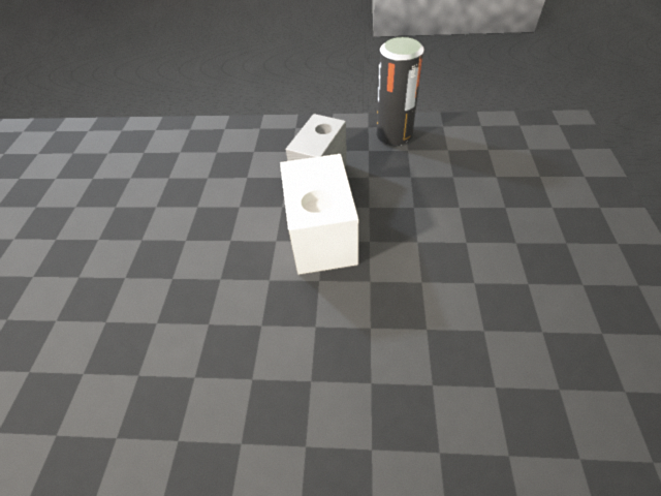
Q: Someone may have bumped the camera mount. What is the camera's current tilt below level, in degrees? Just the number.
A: 52
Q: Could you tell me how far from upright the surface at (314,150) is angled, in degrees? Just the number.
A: 88
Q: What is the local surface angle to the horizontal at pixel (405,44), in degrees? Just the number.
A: 0
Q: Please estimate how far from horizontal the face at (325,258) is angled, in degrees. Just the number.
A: 90
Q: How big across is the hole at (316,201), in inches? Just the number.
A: 1.4
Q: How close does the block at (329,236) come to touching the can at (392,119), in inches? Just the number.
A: 5.0
